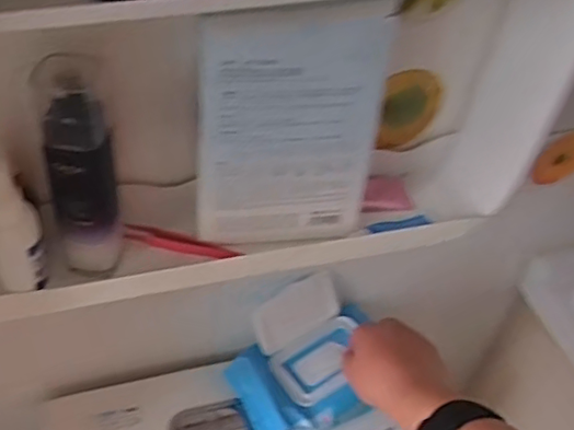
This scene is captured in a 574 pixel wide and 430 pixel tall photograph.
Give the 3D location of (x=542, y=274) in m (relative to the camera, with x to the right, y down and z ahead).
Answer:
(0.282, 0.068, 0.766)

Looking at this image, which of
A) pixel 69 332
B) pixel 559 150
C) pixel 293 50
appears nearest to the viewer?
pixel 293 50

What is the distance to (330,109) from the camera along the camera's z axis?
17.80 inches

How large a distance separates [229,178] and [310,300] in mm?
233

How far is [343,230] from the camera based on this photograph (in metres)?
0.52

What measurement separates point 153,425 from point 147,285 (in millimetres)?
245

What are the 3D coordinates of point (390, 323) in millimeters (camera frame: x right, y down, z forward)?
(90, 97, 588)

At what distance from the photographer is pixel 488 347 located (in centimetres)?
85.9

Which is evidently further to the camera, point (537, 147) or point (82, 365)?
point (82, 365)

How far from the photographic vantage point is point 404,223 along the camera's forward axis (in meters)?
0.54

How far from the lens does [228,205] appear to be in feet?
1.58

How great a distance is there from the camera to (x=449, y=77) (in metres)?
0.56

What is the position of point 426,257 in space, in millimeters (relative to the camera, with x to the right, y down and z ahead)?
(183, 59, 895)

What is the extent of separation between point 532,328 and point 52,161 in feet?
1.99

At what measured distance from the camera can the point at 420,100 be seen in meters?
0.55

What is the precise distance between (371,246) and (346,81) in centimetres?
13.7

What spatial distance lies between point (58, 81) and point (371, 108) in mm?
209

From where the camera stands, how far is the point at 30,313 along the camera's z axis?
453 millimetres

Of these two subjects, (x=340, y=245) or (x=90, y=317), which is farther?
(x=90, y=317)

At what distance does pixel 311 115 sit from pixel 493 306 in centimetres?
48.9

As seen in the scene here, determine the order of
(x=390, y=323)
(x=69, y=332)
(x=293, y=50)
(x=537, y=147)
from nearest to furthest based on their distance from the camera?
(x=293, y=50) → (x=537, y=147) → (x=390, y=323) → (x=69, y=332)

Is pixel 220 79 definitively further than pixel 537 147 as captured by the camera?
No

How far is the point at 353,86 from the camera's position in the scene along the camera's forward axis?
1.455 feet
